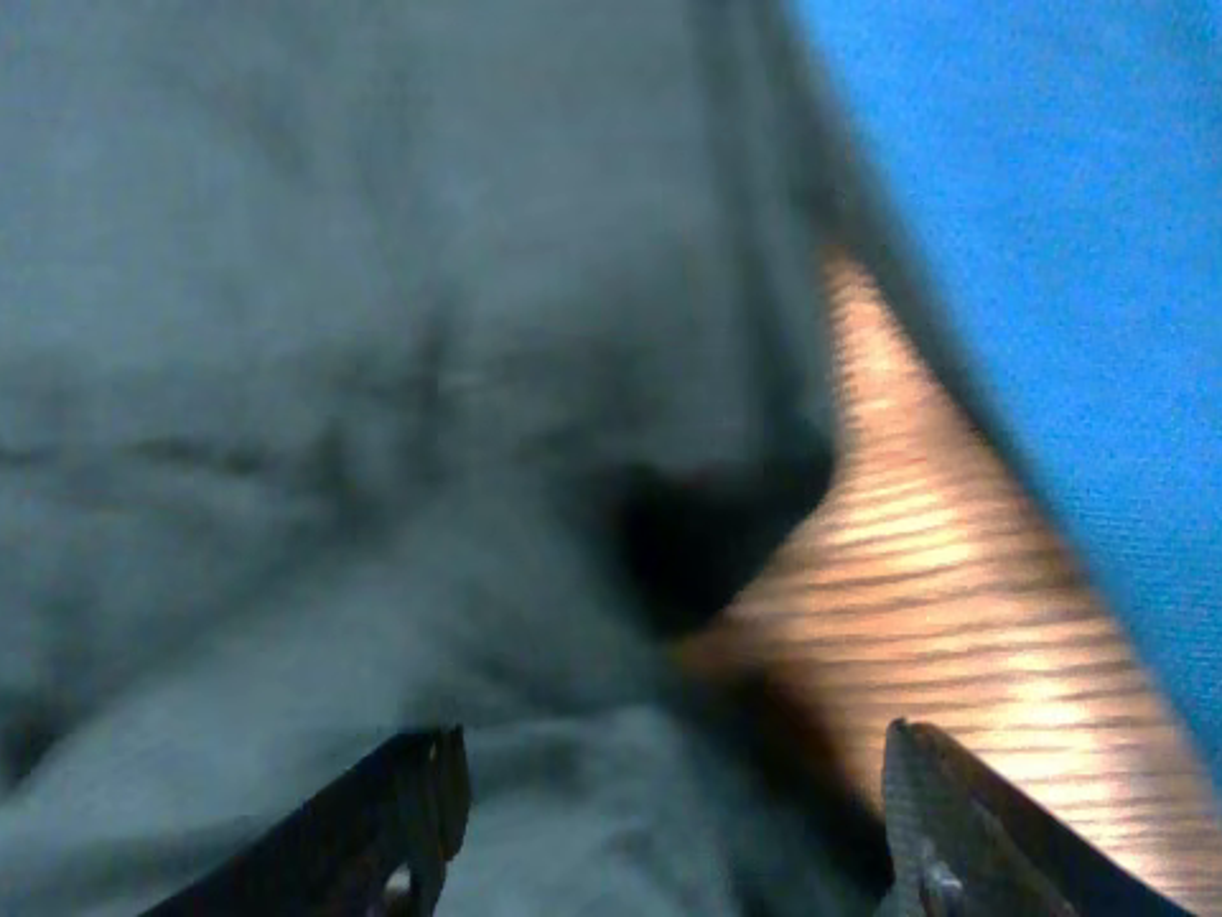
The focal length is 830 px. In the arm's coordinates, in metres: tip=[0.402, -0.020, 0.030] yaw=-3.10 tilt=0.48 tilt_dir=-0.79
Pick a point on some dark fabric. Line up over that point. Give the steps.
Dark fabric: pixel (250, 383)
Where the gripper would land: (756, 656)
Gap right in the image ≈ -0.103 m
Gap up in the image ≈ 0.043 m
Image right, in the arm's axes = (cos(yaw), sin(yaw)) = (cos(-3.10), sin(-3.10)) = (-0.999, -0.042)
Image up, in the arm's axes = (-sin(yaw), cos(yaw)) = (0.042, -0.999)
Move = gap right × image right + gap up × image up = -0.103 × (-0.999, -0.042) + 0.043 × (0.042, -0.999) = (0.105, -0.039) m
New position = tip + move = (0.402, -0.020) + (0.105, -0.039) = (0.507, -0.059) m
Distance to move = √(0.105² + (-0.039)²) = 0.112 m
Already lined up (within 0.02 m)? 0.112 ≥ 0.02, so no
